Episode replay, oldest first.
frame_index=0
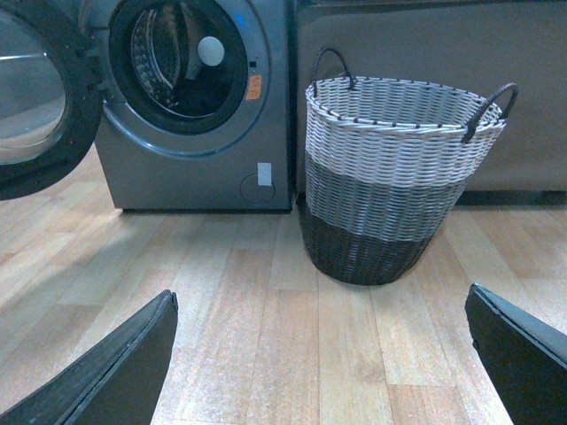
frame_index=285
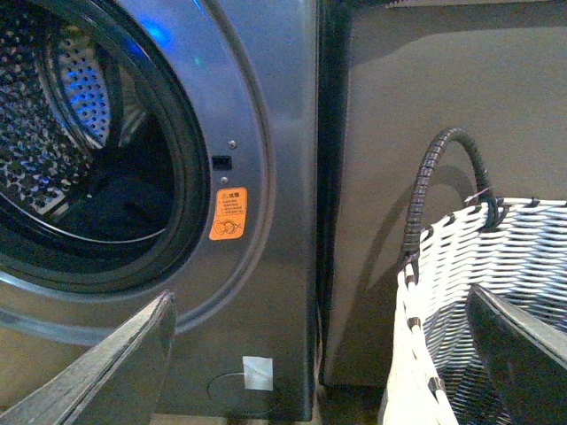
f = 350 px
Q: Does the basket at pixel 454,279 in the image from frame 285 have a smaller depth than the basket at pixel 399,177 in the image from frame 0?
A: yes
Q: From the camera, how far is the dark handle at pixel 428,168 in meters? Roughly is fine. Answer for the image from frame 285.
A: roughly 0.24m
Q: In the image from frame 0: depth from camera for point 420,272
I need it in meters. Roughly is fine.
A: roughly 0.92m
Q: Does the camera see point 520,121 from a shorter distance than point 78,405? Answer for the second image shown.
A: no
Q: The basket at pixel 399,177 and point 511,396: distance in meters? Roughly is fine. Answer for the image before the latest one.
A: roughly 0.65m
